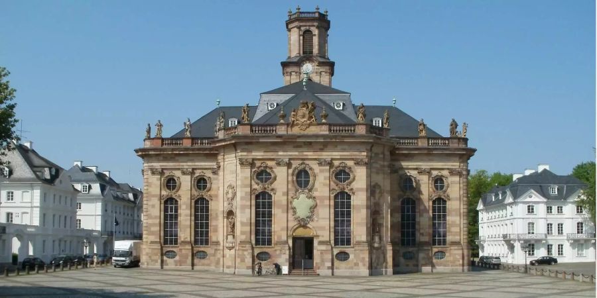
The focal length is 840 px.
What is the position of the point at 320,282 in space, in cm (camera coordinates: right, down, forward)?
(130, 803, 5038)

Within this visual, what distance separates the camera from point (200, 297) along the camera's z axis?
39.3 metres

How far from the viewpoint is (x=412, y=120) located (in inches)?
2736

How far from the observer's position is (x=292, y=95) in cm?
6744

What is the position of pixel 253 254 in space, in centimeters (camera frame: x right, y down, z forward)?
(-310, 733, 5809)

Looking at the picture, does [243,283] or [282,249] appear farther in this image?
[282,249]

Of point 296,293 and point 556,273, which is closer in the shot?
point 296,293

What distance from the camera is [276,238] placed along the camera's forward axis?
58.1 meters

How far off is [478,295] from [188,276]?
870 inches

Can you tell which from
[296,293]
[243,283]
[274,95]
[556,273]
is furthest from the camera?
[274,95]

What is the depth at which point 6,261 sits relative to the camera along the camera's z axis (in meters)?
76.8

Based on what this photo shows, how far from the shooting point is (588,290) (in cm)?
4512

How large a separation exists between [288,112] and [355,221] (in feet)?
32.6

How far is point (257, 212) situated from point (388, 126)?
492 inches

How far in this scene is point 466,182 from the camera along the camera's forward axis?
6531cm

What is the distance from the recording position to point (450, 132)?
6569 cm

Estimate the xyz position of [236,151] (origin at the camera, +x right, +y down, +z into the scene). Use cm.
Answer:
(-442, 21, 5969)

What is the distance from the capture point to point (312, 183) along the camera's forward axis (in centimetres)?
5853

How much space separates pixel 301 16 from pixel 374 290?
4090 cm

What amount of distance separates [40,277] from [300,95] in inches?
909

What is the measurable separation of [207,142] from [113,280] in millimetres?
16335

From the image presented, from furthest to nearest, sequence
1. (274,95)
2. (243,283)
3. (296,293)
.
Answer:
1. (274,95)
2. (243,283)
3. (296,293)
